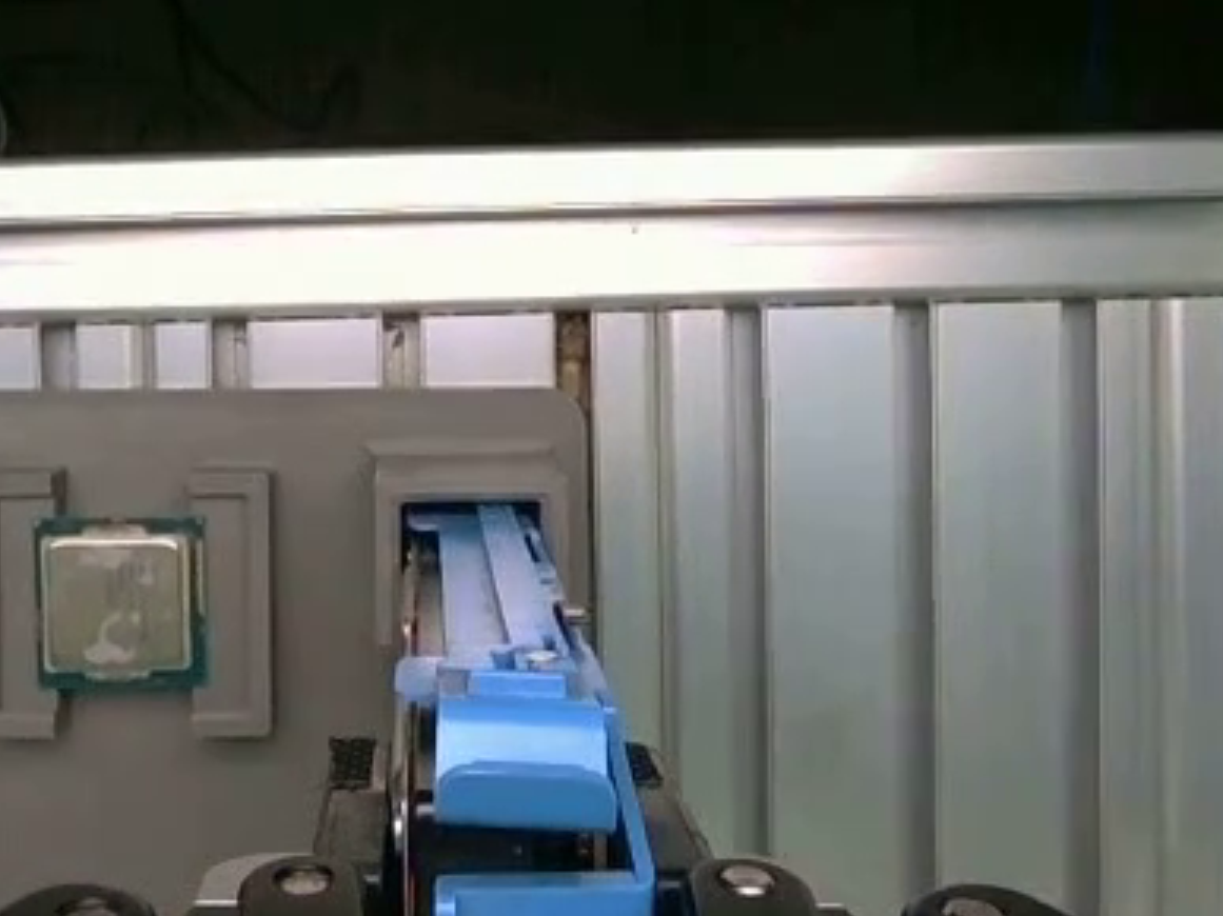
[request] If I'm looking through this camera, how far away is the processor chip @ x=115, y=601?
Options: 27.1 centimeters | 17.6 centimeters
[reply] 27.1 centimeters
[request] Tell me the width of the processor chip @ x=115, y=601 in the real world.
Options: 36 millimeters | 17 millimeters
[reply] 36 millimeters
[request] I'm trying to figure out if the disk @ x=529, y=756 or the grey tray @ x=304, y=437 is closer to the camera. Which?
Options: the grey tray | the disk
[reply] the disk
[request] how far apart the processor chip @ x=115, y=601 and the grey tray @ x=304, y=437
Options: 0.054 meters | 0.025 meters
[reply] 0.054 meters
